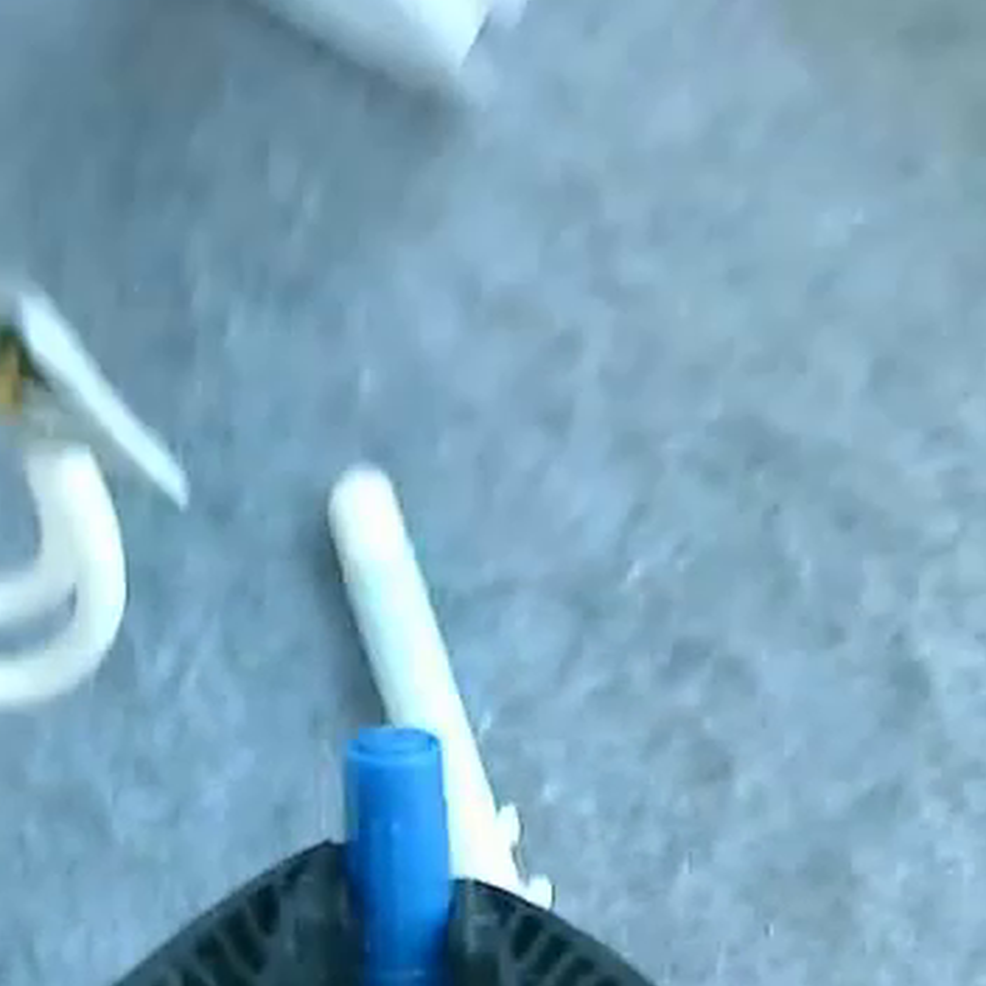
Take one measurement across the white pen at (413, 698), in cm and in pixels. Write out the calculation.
Physical span ≈ 1.2 cm
Edges: (385, 710), (456, 682)
Span in pixels = sqrt((456 - 385)^2 + (710 - 682)^2) = 76 px
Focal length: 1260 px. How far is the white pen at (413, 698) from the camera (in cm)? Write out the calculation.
Distance from the camera = focal length * physical span / span in pixels = 1260 * 1.2 / 76 = 19.9 cm
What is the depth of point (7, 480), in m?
0.215
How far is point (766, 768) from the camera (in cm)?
21.5
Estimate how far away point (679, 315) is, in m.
0.233
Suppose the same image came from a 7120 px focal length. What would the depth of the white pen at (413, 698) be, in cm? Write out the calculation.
Distance from the camera = focal length * physical span / span in pixels = 7120 * 1.2 / 76 = 112.4 cm
